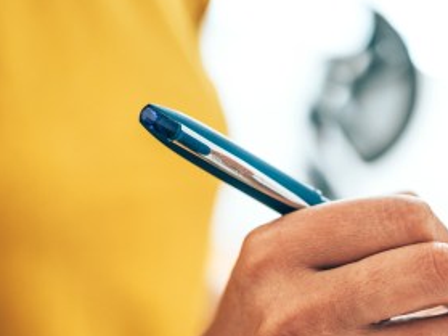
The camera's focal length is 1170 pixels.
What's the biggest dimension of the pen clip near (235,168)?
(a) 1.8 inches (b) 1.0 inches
a
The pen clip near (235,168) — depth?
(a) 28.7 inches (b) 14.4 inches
b
